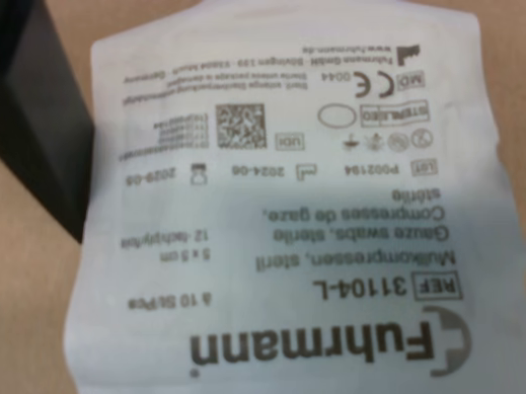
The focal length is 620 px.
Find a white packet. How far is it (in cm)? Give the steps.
Pixel: (305, 243)
Edge pixels: (84, 232), (522, 232)
Span in pixels = 522 - 84 = 438 px
Actual span ≈ 7.1 cm
Distance = focal length × actual span / span in pixels = 620 × 7.1 / 438 = 10.1 cm
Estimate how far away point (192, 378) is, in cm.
9.1
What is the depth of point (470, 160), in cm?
10.7
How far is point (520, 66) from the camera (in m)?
0.145
